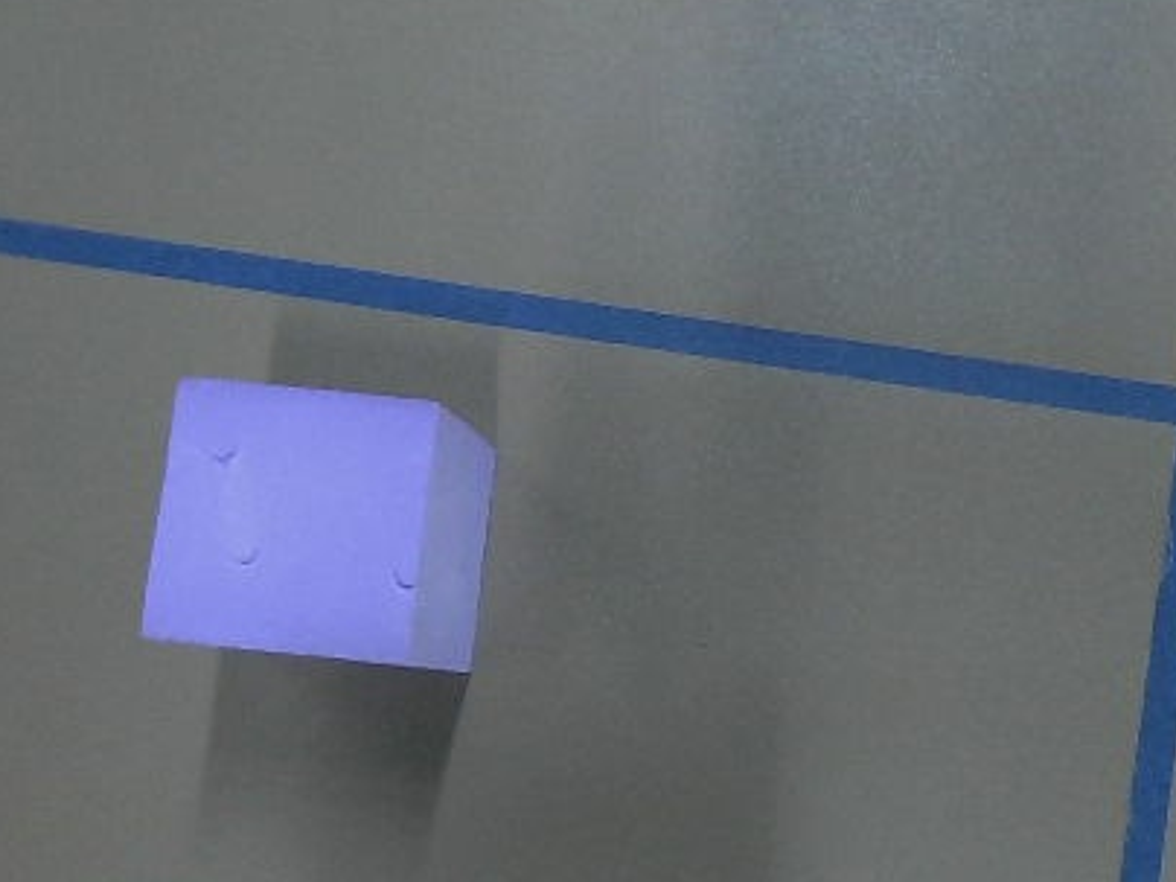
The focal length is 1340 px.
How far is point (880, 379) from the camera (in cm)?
36.1
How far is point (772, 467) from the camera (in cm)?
36.0
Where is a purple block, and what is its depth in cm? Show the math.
Pixel: (315, 522)
Endpoints: (159, 506), (486, 542)
Size in the image = √((486 − 159)² + (542 − 506)²) = 329 px
Real size ≈ 8.1 cm
Depth = focal length × real size / size in the image = 1340 × 8.1 / 329 = 33.0 cm
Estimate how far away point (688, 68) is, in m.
0.373
